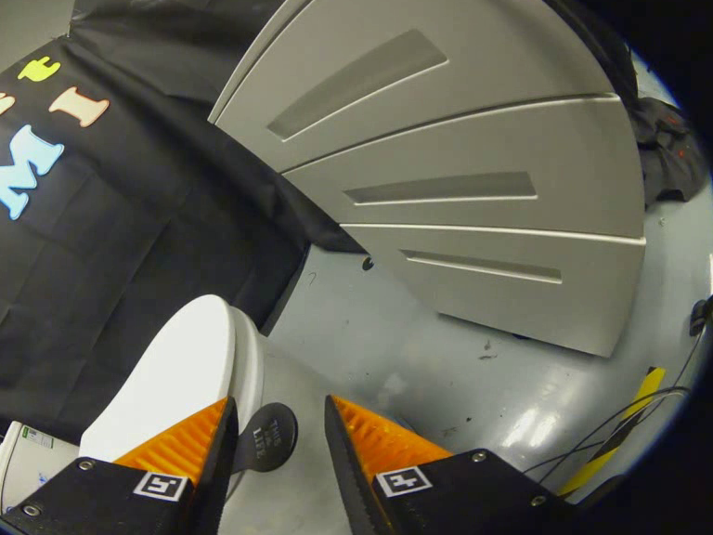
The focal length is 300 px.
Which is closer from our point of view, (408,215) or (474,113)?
(474,113)

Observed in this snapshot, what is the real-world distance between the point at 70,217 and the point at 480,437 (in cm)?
130.5

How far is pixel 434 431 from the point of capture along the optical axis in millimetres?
439

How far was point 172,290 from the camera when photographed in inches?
34.55

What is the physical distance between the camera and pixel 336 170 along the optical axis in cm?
27.8

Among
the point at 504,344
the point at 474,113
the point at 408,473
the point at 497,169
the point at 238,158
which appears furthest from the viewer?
the point at 238,158

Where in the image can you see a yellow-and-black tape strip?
(619, 438)

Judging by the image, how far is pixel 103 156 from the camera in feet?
2.457

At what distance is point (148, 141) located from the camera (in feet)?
2.753

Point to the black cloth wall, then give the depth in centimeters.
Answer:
[90,262], 72.0 centimeters

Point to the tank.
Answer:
(26, 468)

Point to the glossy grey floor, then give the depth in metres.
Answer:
[451,373], 0.490 metres

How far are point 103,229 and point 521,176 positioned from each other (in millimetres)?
1111

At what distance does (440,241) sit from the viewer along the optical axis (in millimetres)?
297

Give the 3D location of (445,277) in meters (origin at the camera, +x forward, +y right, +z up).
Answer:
(0.370, 0.112, -0.013)

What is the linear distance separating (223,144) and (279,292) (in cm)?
67.5

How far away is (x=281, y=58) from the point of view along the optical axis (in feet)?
0.517

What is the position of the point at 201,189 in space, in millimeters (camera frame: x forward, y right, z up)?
(966, -545, 331)

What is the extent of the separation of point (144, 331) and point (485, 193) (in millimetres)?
1032

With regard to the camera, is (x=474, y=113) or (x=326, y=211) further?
(x=326, y=211)

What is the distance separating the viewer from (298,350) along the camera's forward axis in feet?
2.705

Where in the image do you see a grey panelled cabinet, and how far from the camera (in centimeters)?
[451,161], 19.1 centimeters
